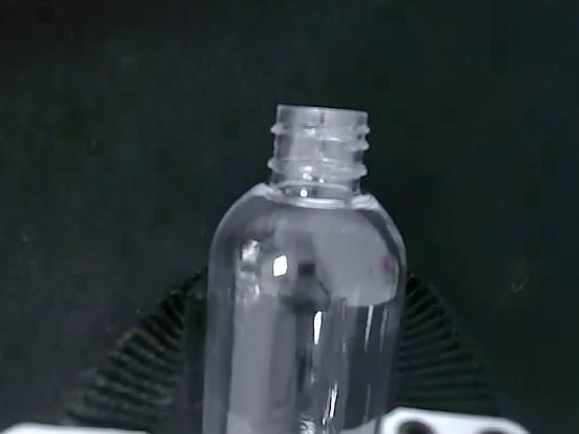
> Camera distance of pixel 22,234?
14.0 centimetres
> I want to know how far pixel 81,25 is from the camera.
13.5 centimetres
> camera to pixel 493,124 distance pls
15.0 centimetres
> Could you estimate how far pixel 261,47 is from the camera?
14.0 centimetres
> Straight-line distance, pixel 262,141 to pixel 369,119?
3.3 centimetres
